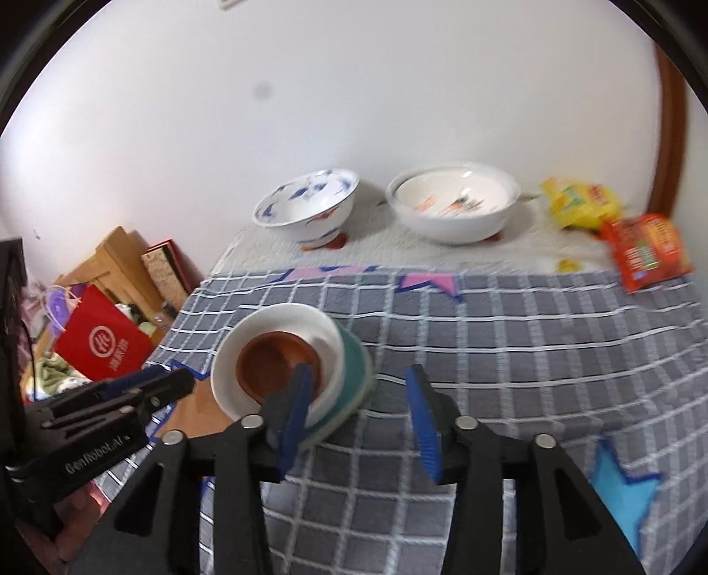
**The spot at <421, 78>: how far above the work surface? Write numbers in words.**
Twenty-two centimetres

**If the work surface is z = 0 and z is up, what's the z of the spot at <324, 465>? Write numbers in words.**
Zero centimetres

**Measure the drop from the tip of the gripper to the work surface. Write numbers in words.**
Twelve centimetres

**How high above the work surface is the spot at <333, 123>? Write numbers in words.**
Sixteen centimetres

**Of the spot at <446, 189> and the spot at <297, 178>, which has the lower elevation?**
The spot at <446, 189>

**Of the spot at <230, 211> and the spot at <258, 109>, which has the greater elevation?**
The spot at <258, 109>

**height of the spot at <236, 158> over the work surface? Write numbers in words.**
Fifteen centimetres

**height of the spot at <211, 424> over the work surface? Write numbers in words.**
Zero centimetres

